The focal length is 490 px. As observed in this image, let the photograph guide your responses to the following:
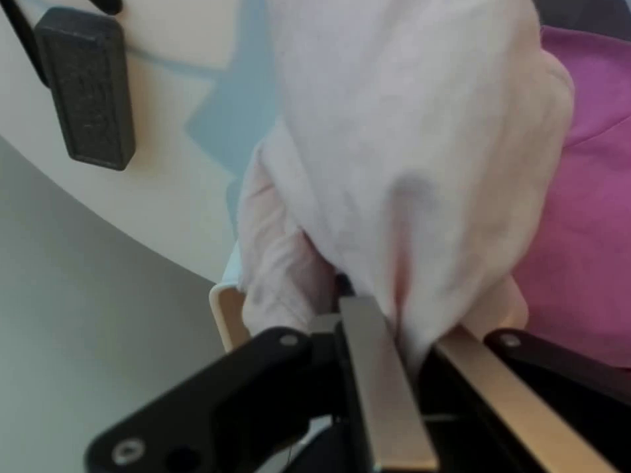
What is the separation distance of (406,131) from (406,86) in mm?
10

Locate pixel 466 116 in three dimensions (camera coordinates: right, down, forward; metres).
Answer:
(0.032, -0.026, 0.107)

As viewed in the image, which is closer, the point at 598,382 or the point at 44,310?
the point at 598,382

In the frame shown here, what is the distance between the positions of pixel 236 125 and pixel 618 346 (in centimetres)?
29.3

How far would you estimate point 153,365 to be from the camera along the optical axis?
73.5 cm

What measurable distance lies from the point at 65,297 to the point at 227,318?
445 millimetres

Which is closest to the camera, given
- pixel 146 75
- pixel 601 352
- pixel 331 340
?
pixel 331 340

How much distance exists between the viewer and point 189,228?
0.51 meters

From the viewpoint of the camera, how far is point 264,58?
1.105 ft

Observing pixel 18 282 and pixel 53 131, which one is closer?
pixel 53 131

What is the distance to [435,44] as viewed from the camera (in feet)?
0.36

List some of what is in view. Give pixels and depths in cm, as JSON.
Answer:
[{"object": "pale cloth", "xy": [401, 165], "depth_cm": 11.0}]

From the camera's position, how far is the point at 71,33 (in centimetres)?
31.5

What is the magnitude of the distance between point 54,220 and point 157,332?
9.62 inches

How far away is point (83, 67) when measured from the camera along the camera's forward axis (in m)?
0.33

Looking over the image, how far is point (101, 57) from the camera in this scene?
0.33 metres

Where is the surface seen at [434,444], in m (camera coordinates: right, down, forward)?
(0.019, 0.034, 0.080)

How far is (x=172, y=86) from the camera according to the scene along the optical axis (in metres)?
0.37
